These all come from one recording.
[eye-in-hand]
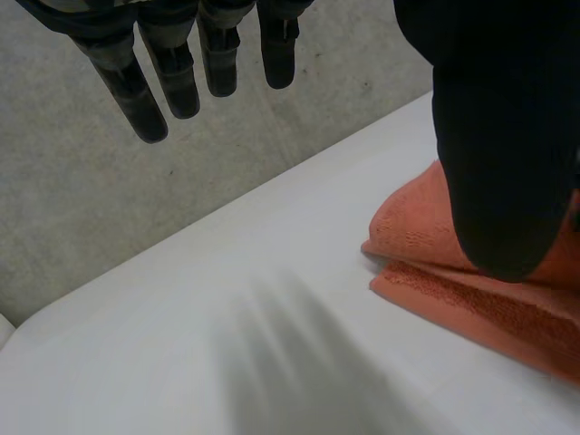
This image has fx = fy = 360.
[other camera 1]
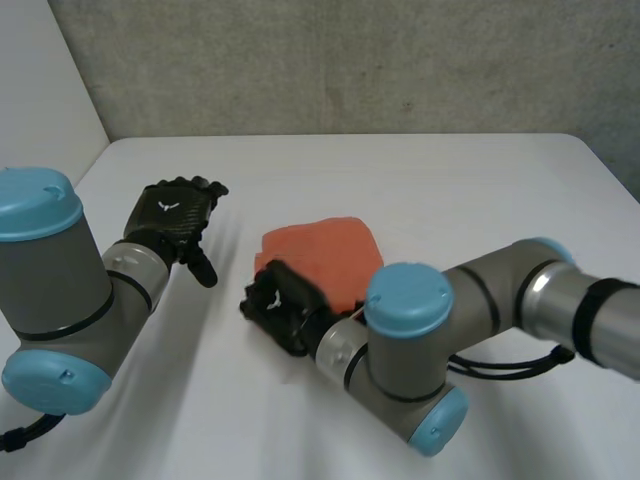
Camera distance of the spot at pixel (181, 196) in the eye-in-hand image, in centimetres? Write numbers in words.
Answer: Sixty-five centimetres.
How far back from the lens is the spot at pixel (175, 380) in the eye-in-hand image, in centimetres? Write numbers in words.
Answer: Thirty-two centimetres.
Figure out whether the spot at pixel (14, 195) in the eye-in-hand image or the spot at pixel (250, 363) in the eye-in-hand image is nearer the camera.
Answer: The spot at pixel (250, 363) in the eye-in-hand image.
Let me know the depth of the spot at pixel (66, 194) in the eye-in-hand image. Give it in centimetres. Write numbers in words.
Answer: Fifty-nine centimetres.
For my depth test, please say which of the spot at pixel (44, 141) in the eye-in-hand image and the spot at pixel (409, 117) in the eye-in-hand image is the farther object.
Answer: The spot at pixel (409, 117) in the eye-in-hand image.
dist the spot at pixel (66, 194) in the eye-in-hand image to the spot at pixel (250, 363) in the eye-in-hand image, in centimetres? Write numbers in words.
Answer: Forty-eight centimetres.
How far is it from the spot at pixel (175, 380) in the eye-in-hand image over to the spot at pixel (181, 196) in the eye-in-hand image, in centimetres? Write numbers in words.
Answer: Thirty-nine centimetres.
